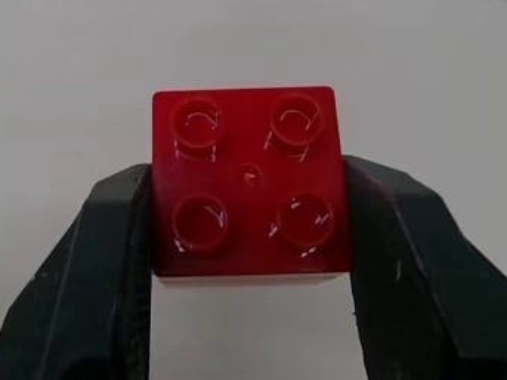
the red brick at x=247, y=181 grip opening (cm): 3.0
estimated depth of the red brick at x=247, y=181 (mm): 90
